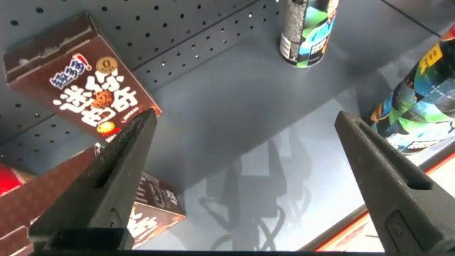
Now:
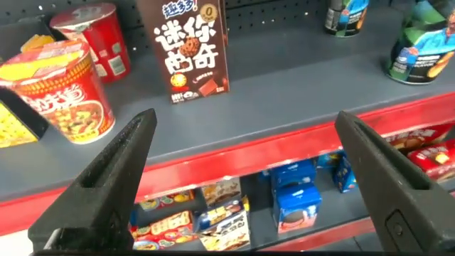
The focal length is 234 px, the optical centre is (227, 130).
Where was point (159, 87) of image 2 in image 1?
hidden
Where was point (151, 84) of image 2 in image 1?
hidden
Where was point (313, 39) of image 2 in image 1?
[270, 81]
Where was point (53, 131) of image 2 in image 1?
out of view
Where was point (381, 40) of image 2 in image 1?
[354, 69]
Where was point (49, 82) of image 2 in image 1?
out of view
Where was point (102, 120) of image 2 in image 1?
out of view
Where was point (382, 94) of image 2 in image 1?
hidden
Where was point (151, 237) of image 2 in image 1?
out of view
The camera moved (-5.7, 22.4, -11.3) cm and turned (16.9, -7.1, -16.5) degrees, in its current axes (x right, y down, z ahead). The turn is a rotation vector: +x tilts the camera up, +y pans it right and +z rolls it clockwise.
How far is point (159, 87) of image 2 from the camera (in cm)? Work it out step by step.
In image 1: hidden, so can't triangulate
Estimated depth ≈ 36.6 cm
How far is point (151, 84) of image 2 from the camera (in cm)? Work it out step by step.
In image 1: hidden, so can't triangulate
Estimated depth ≈ 37.4 cm
